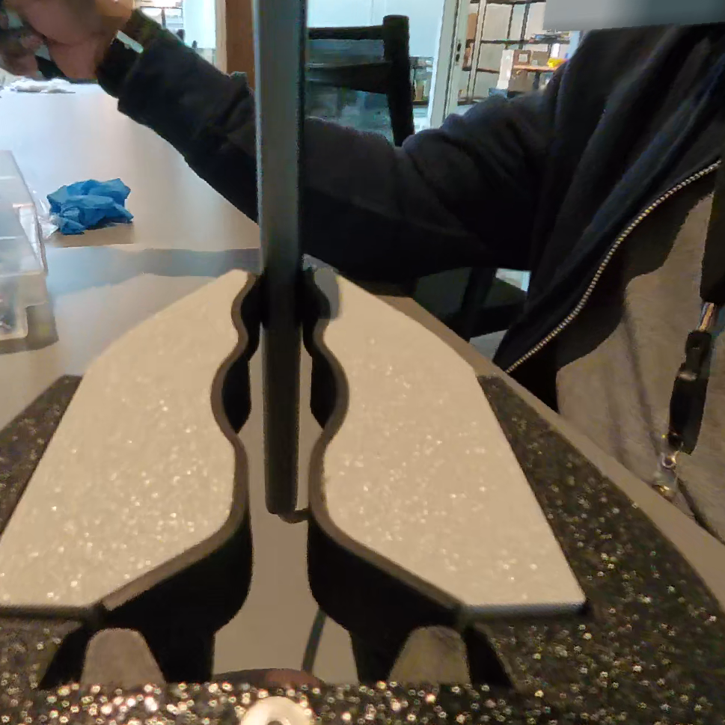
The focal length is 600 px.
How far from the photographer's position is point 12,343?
39.6 cm

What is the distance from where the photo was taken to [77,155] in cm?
109.8

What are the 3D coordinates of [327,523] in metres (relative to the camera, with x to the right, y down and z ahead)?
(-0.005, 0.019, 0.072)

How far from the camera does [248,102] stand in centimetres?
48.6

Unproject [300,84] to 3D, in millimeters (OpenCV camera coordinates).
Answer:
(-12, -49, 102)

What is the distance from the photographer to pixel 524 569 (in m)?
0.070

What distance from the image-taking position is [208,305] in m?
0.107

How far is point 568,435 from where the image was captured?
0.367 meters

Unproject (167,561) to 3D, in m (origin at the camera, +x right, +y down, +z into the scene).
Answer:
(-0.022, 0.022, 0.066)

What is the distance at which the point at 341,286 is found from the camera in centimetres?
11.6

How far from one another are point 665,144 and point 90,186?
2.019ft

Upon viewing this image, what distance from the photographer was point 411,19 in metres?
3.255

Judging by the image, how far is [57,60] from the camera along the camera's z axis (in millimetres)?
443
